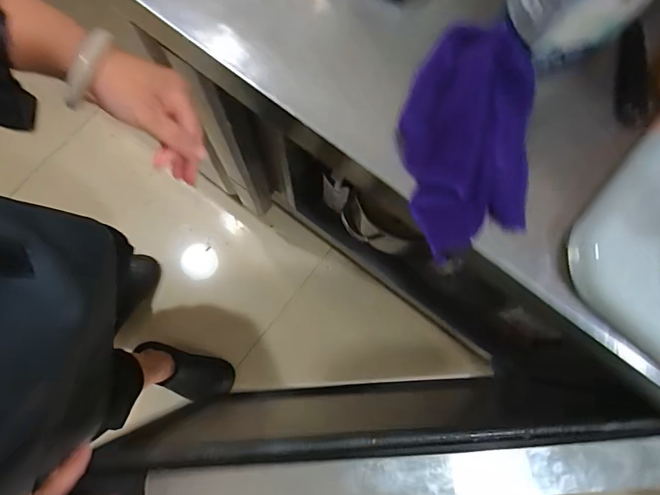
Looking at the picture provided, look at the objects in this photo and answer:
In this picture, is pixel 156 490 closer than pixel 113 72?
No

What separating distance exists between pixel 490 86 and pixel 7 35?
365 mm

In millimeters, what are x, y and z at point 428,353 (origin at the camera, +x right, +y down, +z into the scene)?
(269, 289, 1163)

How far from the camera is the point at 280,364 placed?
3.723 feet

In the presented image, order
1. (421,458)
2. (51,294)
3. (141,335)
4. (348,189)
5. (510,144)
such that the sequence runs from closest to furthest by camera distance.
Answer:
(510,144)
(421,458)
(51,294)
(348,189)
(141,335)

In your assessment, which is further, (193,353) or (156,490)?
(193,353)

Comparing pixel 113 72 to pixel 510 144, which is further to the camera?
pixel 510 144

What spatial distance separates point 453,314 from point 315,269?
39.3 cm

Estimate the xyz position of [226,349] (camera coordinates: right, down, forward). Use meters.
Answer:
(-0.274, 0.270, 1.127)

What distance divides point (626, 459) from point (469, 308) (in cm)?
59.2

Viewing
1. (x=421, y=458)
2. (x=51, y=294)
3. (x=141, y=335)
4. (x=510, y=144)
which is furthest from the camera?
(x=141, y=335)

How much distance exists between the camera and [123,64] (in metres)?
0.320

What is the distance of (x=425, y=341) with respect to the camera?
1.171 meters

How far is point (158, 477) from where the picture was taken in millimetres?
389

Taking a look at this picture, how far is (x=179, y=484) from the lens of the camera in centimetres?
39.0

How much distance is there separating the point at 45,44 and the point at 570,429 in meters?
0.561

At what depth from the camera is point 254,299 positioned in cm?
117.9

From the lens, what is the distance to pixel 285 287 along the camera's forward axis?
118.8 cm

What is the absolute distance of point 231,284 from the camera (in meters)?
1.182

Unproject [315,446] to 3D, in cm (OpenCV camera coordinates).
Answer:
(-1.4, 19.3, 41.2)

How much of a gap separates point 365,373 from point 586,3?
97.1cm

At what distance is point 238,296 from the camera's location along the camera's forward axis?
117.5 cm

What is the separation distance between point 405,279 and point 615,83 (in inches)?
25.32
